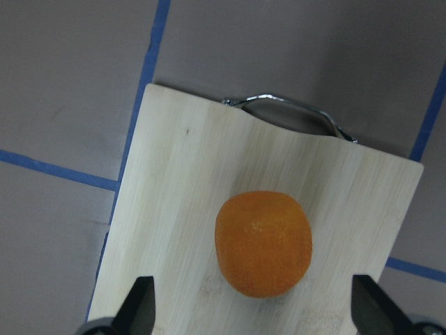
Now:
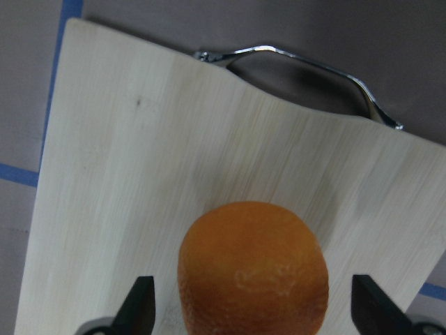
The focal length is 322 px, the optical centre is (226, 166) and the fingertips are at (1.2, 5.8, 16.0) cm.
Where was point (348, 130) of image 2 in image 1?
[321, 144]
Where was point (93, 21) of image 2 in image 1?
[161, 85]
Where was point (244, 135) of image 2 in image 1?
[254, 149]
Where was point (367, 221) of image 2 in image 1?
[341, 206]
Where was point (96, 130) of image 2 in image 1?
[160, 149]
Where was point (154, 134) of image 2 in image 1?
[197, 150]
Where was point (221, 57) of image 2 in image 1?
[238, 102]
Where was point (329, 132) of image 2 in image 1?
[309, 146]
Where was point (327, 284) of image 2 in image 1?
[310, 236]
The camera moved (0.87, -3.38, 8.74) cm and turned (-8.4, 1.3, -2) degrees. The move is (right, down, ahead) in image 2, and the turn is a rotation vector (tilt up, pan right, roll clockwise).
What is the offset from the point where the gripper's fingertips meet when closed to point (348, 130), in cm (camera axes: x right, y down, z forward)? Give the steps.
Same point in image 1: (321, 144)
Lens distortion: small
Corrected for the turn = (321, 144) rotated by (8.4, -1.3, 2) degrees = (316, 99)
Parallax in x = 316 - 348 = -32 px
Pixels from centre = 316 - 226 = 90 px
Depth = (focal length * move right - pixels from centre * move ahead) / parallax = (322 * 0.87 - 90 * 8.74) / (-32) = (280.14 - 786.6) / (-32) = -506.46 / (-32) = 15.8 cm
Right of the camera = (x - centre x) * depth / focal length = (348 - 226) * 15.8 / 322 = 6.0 cm
Down from the camera = (y - centre y) * depth / focal length = (130 - 166) * 15.8 / 322 = -1.8 cm
Offset = (right, down, depth) - fingertips = (6.0, -1.8, 15.8) - (1.2, 5.8, 16.0) = (4.8, -7.6, -0.2) cm
Would the fingertips close on that exact spot? no
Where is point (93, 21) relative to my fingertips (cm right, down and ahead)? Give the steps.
Same point in image 1: (161, 85)
Lens distortion: small
Corrected for the turn = (161, 85) rotated by (8.4, -1.3, 2) degrees = (154, 29)
Parallax in x = 154 - 93 = 61 px
Pixels from centre = 154 - 226 = -72 px
Depth = (focal length * move right - pixels from centre * move ahead) / parallax = (322 * 0.87 - (-72) * 8.74) / 61 = (280.14 - (-629.28)) / 61 = 909.42 / 61 = 14.9 cm
Right of the camera = (x - centre x) * depth / focal length = (93 - 226) * 14.9 / 322 = -6.2 cm
Down from the camera = (y - centre y) * depth / focal length = (21 - 166) * 14.9 / 322 = -6.7 cm
Offset = (right, down, depth) - fingertips = (-6.2, -6.7, 14.9) - (1.2, 5.8, 16.0) = (-7.4, -12.5, -1.1) cm
Would the fingertips close on that exact spot? no
